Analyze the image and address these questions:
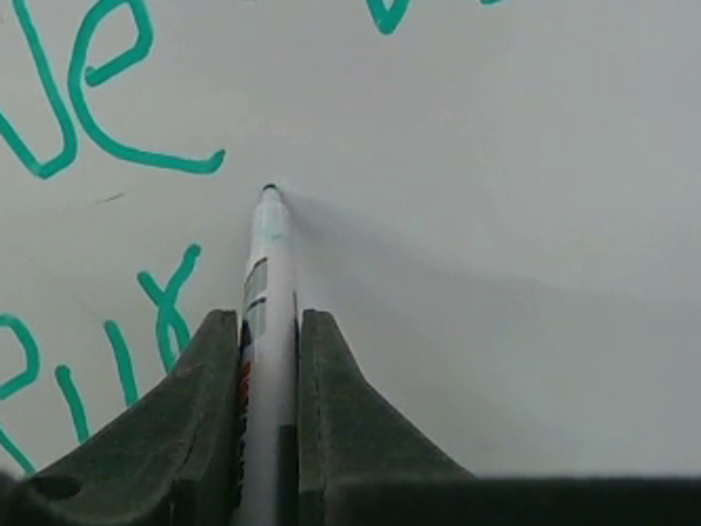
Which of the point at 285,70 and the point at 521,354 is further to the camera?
the point at 521,354

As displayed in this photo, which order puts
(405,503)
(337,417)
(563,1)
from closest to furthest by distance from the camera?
1. (405,503)
2. (337,417)
3. (563,1)

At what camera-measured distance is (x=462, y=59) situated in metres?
0.167

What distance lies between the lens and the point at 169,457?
0.084 meters

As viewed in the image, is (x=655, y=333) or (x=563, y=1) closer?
(x=563, y=1)

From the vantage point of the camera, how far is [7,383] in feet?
0.650

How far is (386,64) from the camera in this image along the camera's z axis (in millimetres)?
168

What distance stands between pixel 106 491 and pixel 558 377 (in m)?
0.139

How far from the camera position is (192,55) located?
168mm

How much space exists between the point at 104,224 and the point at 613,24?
11.5 centimetres

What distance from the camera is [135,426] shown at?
0.305ft

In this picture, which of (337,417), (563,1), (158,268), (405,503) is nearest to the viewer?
(405,503)

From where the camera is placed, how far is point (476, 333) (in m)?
0.189

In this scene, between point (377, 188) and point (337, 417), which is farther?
point (377, 188)

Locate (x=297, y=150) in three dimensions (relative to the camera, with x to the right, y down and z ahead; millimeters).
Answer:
(-11, -24, 175)

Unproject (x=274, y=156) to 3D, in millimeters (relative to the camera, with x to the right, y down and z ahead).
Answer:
(-16, -23, 175)

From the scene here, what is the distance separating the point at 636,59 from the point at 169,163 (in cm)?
9.9

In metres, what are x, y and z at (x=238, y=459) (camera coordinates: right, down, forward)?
(-0.013, 0.023, 0.099)

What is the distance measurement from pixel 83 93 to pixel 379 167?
0.065m

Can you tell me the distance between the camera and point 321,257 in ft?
0.602

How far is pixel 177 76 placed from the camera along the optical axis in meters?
0.169

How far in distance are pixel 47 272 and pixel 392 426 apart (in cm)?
11.8

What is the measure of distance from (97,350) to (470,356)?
0.285ft
